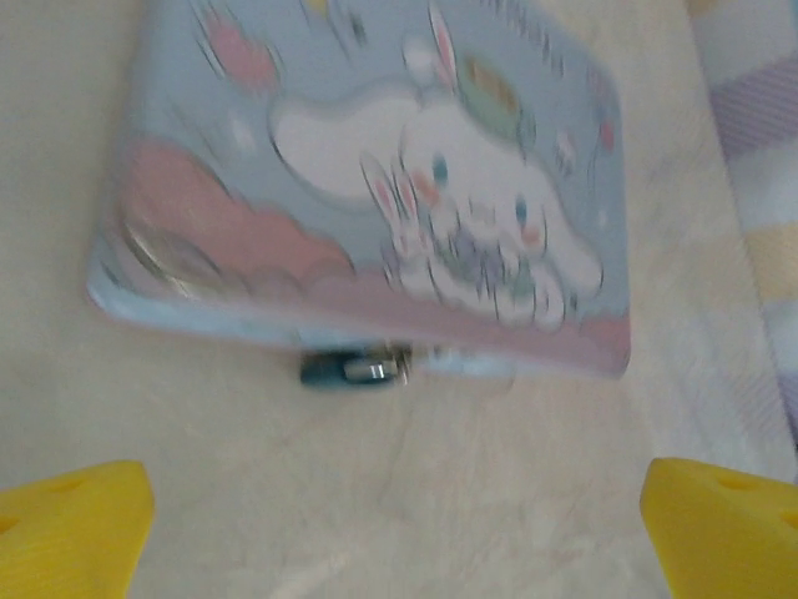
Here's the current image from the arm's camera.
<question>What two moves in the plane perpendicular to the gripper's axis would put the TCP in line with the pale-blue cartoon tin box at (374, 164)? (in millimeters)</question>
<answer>left 5 and up 50</answer>
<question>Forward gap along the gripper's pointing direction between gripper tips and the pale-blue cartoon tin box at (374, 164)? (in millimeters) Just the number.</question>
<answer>52</answer>
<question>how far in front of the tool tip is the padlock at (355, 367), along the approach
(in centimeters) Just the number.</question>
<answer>6.6</answer>
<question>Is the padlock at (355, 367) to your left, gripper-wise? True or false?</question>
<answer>True.</answer>
